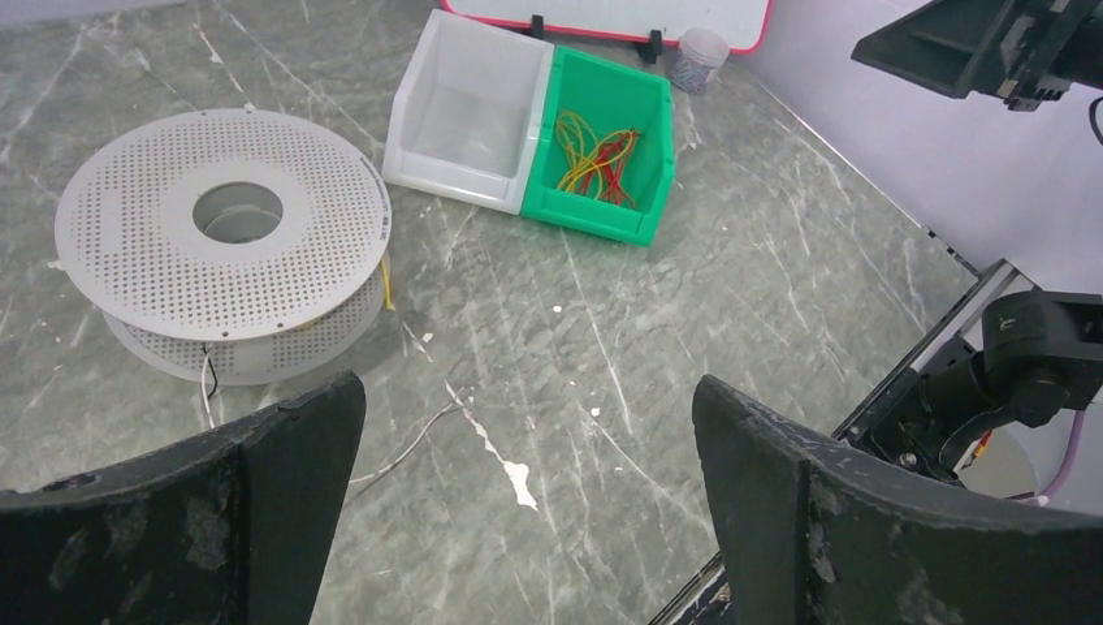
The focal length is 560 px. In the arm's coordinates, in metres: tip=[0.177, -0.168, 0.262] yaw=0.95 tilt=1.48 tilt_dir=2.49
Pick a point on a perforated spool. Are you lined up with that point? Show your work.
Perforated spool: pixel (143, 222)
Going straight down, the gripper lands at: (434, 558)
Offset right in the image ≈ -0.211 m
Offset up in the image ≈ 0.174 m
Image right, in the arm's axes = (cos(yaw), sin(yaw)) = (cos(0.95), sin(0.95)) = (0.582, 0.813)
Image up, in the arm's axes = (-sin(yaw), cos(yaw)) = (-0.813, 0.582)
Move = offset right × image right + offset up × image up = -0.211 × (0.582, 0.813) + 0.174 × (-0.813, 0.582) = (-0.264, -0.070) m
Goal = tip + move = (0.177, -0.168) + (-0.264, -0.070) = (-0.087, -0.238) m
Length of the move = √((-0.264)² + (-0.070)²) = 0.273 m
Lined up (within 0.02 m)? 0.273 ≥ 0.02, so no
